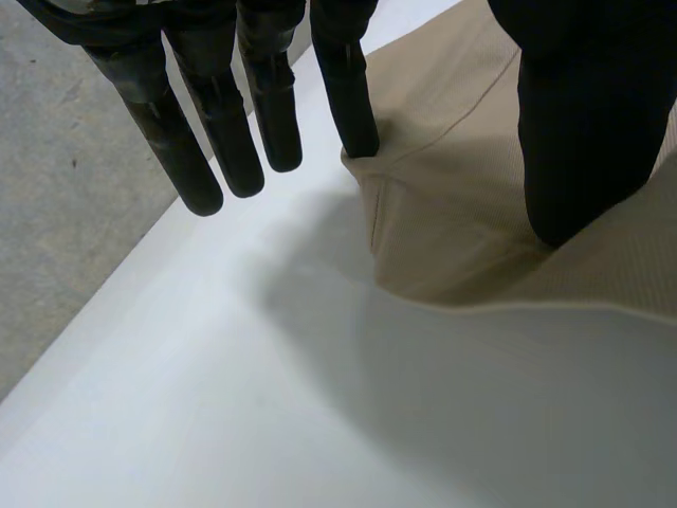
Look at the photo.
Q: Find out if pixel <150, 180> is farther than 10 inches from the camera
Return a boolean.
A: True
Q: Which is farther from the spot the photo was taken from, pixel <1, 113> or pixel <115, 254>?
A: Between pixel <1, 113> and pixel <115, 254>, the object deeper in the scene is pixel <115, 254>.
Q: Under 7.8 inches from the camera, pixel <19, 34>? Return a boolean.
A: False
Q: Not the pixel distance, the real one: how far is pixel <115, 254> from pixel <22, 36>?
A: In the real scene, pixel <115, 254> and pixel <22, 36> are separated by 8.7 inches, point to point.
